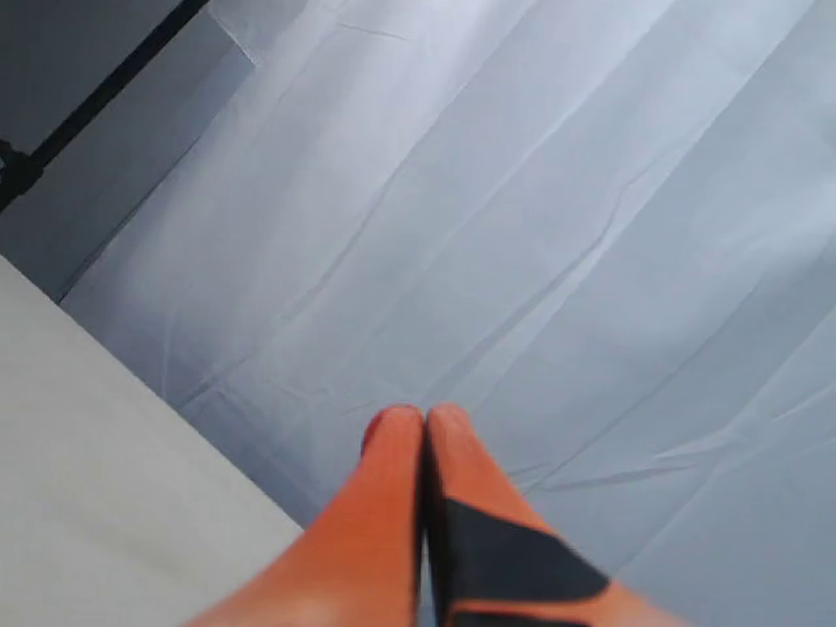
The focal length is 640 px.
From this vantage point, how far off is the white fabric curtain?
28.9 inches

